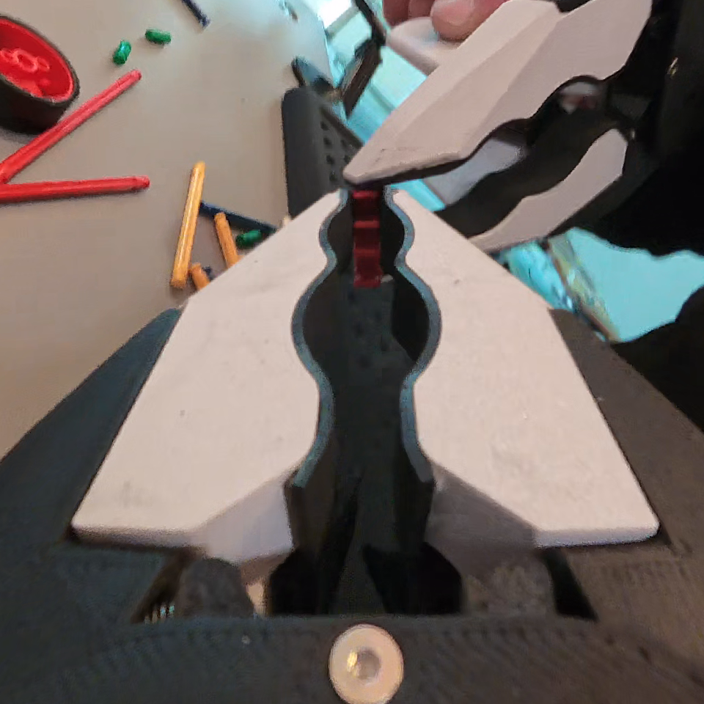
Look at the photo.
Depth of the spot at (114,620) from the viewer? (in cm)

6.1 centimetres

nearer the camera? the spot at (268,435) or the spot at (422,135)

the spot at (268,435)

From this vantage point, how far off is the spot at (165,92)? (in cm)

31.5 centimetres

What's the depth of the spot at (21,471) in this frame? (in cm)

7.4 centimetres

